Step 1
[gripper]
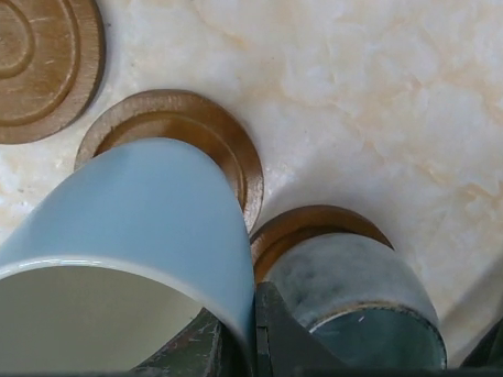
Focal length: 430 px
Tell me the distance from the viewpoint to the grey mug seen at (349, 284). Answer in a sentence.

From the viewpoint of this photo, the grey mug seen at (349, 284) is 193 mm away.

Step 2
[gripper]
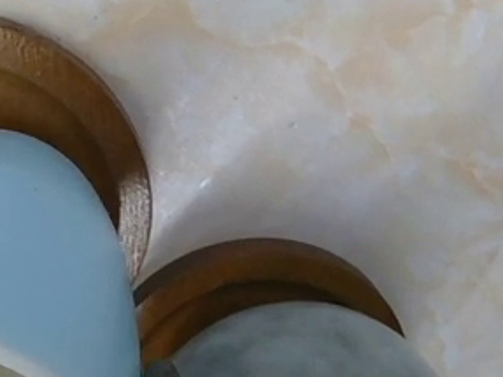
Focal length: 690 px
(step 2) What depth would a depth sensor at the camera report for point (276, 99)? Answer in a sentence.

The estimated depth of point (276, 99) from the camera is 210 mm.

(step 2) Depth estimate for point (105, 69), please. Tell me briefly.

Point (105, 69) sits 197 mm from the camera.

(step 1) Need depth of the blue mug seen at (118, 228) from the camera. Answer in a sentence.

Seen from the camera, the blue mug seen at (118, 228) lies at a depth of 103 mm.

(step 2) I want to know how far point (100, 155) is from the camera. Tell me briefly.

The distance from the camera to point (100, 155) is 194 mm.

